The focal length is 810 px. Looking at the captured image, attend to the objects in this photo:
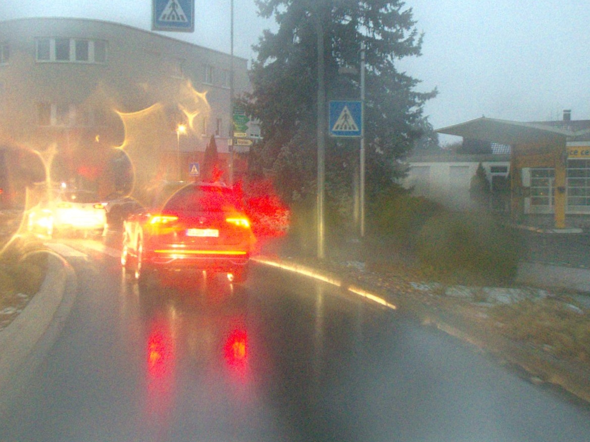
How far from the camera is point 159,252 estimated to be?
12319 millimetres

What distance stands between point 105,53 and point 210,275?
37.4 m

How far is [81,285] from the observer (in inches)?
500

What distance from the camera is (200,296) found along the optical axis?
40.8ft

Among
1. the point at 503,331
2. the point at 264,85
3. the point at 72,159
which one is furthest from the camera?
the point at 72,159

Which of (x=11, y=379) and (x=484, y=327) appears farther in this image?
(x=484, y=327)

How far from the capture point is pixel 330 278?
14560 millimetres

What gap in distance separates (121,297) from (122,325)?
7.69 ft

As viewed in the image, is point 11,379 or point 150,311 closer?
point 11,379

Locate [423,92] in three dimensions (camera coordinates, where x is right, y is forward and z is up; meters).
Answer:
(4.84, 30.69, 4.64)

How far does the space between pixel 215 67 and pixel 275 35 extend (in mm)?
28811

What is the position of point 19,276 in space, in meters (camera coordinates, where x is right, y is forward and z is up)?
(-3.63, 10.74, -0.69)

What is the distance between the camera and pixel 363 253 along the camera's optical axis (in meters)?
17.9

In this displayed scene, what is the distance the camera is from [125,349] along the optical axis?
8003mm

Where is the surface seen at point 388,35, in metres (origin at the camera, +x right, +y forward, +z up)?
(3.57, 30.73, 6.72)

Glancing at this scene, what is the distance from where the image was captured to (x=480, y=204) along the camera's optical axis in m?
48.7

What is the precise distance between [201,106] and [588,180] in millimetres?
25951

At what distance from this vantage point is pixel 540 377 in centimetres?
700

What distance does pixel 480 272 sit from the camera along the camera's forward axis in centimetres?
1443

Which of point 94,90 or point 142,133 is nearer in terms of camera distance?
point 94,90

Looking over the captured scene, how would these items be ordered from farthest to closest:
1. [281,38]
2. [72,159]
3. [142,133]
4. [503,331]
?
[142,133] > [72,159] > [281,38] > [503,331]

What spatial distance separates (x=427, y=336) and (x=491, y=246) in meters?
5.94

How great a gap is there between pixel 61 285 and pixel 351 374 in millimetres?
7858
